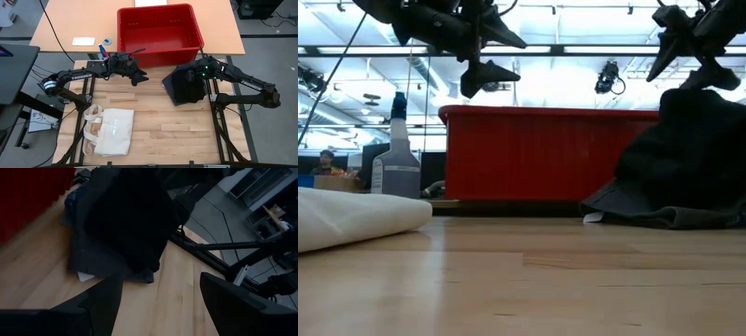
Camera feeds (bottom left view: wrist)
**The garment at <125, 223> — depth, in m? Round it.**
0.34 metres

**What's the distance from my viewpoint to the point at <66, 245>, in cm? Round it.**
37 centimetres

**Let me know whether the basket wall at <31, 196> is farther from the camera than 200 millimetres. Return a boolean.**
True

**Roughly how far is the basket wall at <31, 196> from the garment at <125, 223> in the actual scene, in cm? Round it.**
18 centimetres

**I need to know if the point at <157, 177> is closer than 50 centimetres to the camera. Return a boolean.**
True

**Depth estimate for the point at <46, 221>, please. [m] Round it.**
0.38 metres

